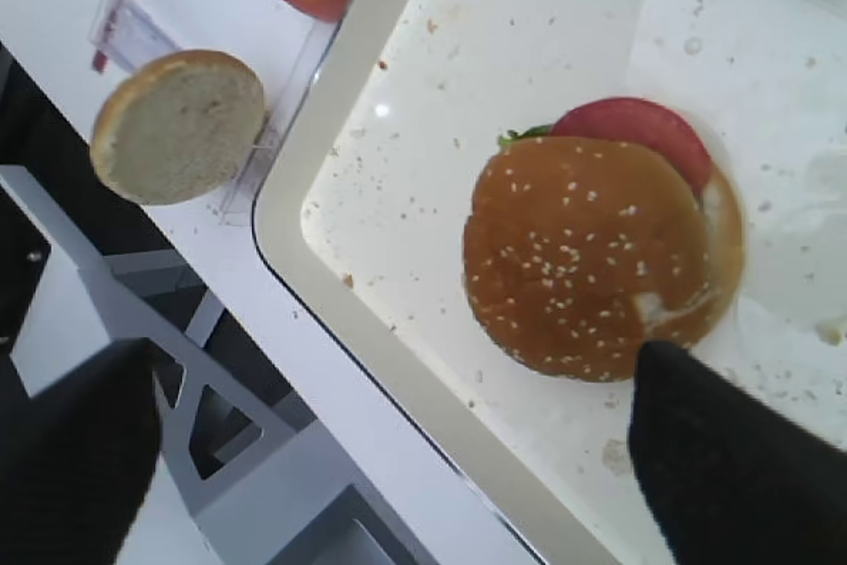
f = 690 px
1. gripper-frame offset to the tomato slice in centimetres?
right 8.2, up 1.4 and forward 12.5
